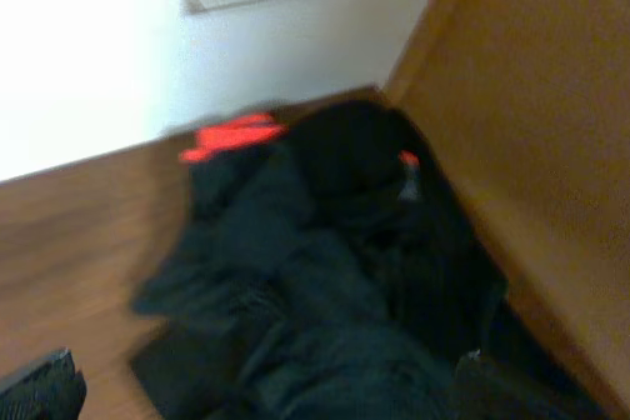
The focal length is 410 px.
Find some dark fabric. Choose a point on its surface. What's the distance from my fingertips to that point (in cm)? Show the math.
Where the fingertips would meet: at (264, 372), depth ≈ 9.5 cm
Dark fabric: at (323, 286), depth ≈ 28.7 cm
Forward = object depth - fingertip depth = 28.7 - 9.5 = 19.2 cm
Right of the fingertips ≈ 4.1 cm
Down from the fingertips ≈ 1.0 cm
Total distance = √(forward² + right² + down²) = √(19.2² + 4.1² + 1.0²) = 19.7 cm
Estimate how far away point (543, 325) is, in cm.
36.4
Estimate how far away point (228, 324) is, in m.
0.29
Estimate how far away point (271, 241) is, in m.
0.29
